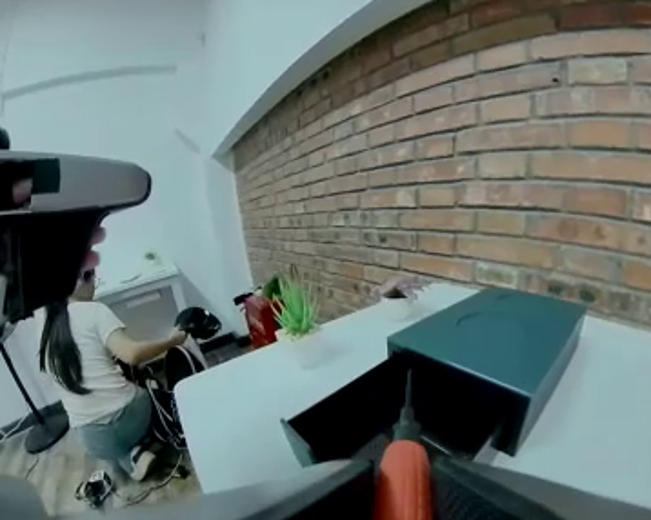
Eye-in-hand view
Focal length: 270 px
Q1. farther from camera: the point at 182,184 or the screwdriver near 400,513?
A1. point at 182,184

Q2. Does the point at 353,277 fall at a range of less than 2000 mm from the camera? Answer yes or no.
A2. yes

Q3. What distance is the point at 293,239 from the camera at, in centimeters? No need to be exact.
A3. 134

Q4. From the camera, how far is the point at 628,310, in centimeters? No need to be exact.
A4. 28

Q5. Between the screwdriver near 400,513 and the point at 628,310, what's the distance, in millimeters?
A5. 528

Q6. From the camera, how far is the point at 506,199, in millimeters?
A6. 478

